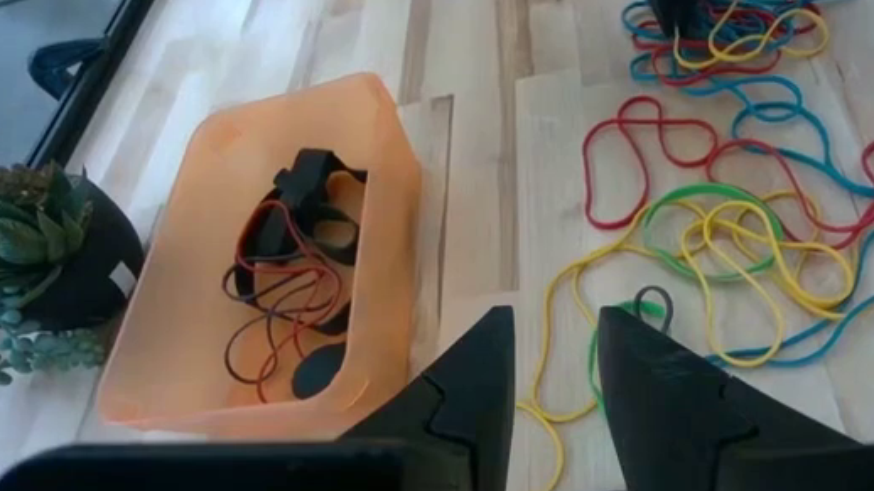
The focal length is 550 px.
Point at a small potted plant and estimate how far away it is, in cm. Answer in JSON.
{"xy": [51, 240], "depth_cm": 29.5}
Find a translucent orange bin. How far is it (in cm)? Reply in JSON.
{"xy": [167, 390], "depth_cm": 27.1}
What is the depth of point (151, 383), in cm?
26.4
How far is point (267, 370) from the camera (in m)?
0.295
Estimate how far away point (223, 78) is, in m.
0.468
